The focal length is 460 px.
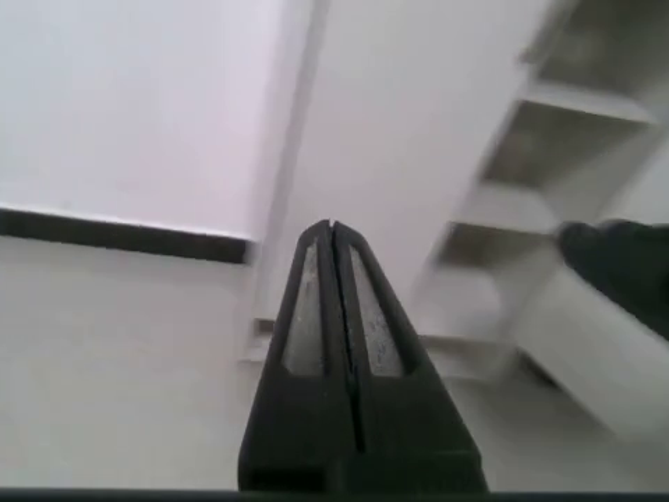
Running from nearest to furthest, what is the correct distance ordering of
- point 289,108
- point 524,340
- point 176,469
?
1. point 289,108
2. point 176,469
3. point 524,340

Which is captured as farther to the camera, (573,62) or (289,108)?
(573,62)

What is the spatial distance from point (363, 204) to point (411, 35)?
0.24 metres

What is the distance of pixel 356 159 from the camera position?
62.8cm

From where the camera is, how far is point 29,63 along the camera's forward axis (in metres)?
0.76

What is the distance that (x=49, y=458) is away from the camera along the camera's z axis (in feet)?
2.27

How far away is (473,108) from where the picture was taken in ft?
1.98

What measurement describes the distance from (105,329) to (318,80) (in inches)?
26.09

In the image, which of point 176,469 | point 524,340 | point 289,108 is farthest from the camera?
point 524,340

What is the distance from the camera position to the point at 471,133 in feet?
2.05

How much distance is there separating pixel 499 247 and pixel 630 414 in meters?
0.39

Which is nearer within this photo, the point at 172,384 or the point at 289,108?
the point at 289,108

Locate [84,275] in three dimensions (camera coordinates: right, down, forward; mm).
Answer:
(-552, 54, 952)

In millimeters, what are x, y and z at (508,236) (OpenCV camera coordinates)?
(364, -31, 1000)

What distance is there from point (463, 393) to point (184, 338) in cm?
61.2

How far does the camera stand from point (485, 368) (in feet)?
3.45

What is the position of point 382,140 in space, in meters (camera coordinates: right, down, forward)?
(0.061, -0.147, 0.614)

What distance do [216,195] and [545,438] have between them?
2.869 feet

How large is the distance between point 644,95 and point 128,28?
0.84 m

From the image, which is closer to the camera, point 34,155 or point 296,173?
point 296,173

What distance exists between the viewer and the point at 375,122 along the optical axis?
1.953 ft

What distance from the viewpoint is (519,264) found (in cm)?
96.7

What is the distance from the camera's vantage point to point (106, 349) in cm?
85.0
